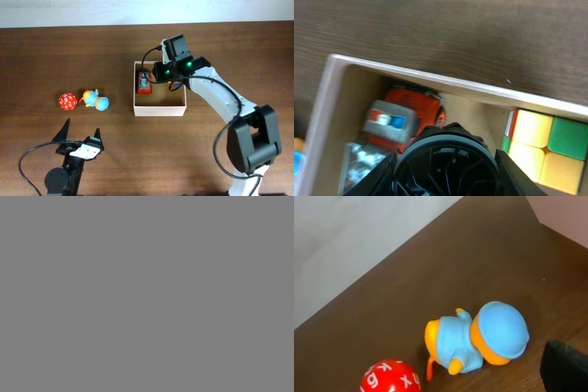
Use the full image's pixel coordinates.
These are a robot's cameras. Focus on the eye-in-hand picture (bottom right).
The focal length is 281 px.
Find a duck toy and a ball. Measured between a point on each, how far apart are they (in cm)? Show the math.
Duck toy: at (480, 338), depth ≈ 26.1 cm
Ball: at (390, 386), depth ≈ 26.4 cm
Gap in the image plane ≈ 9.5 cm
Depth gap = 26.4 - 26.1 = 0.3 cm
Distance = √(gap in the image plane² + depth gap²) = √(9.5² + 0.3²) = 9.5 cm
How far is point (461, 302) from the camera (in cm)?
37.4
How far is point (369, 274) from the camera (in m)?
0.64
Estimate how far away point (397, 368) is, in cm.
28.0
